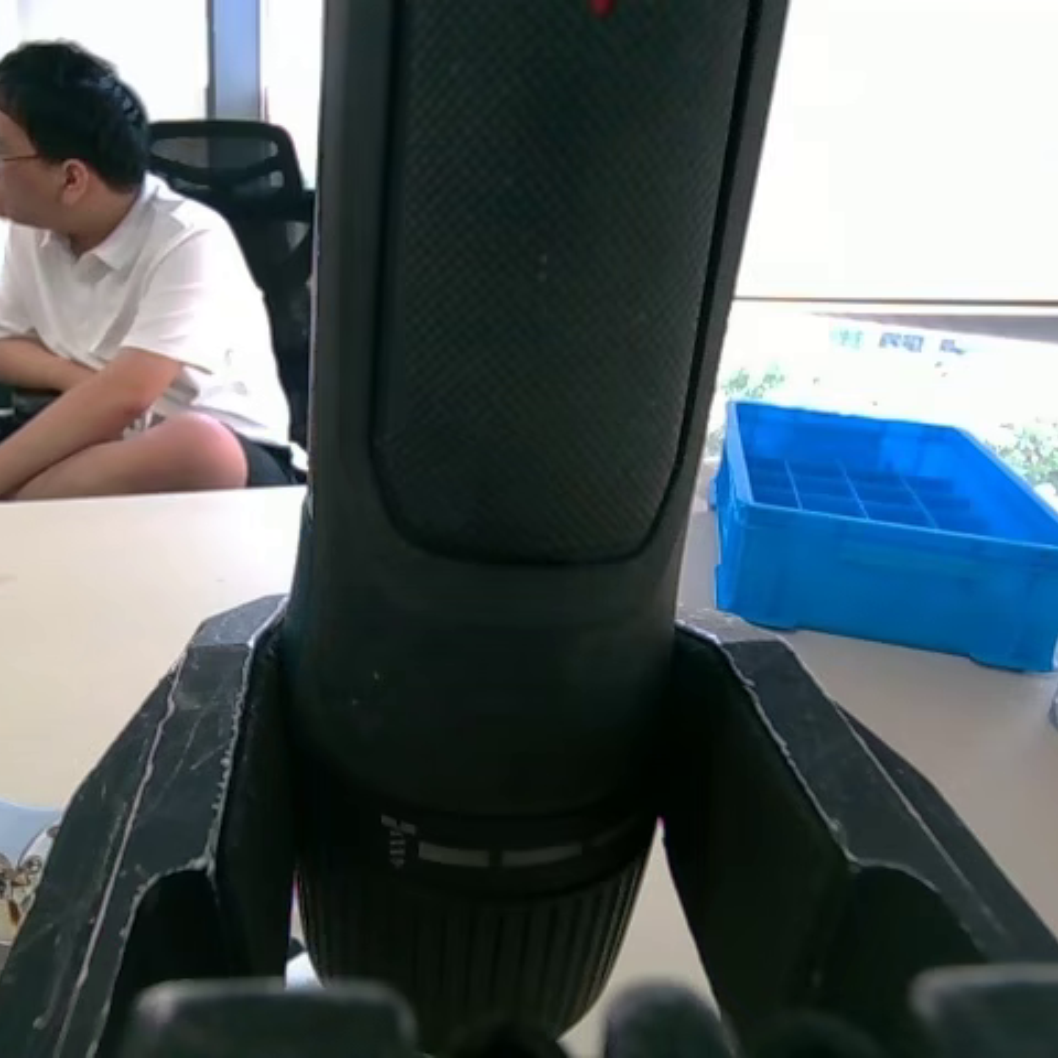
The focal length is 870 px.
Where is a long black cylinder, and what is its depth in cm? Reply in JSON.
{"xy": [541, 164], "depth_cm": 5.6}
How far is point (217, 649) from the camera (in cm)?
7.7
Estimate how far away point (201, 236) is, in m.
1.257
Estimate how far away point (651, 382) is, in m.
0.062
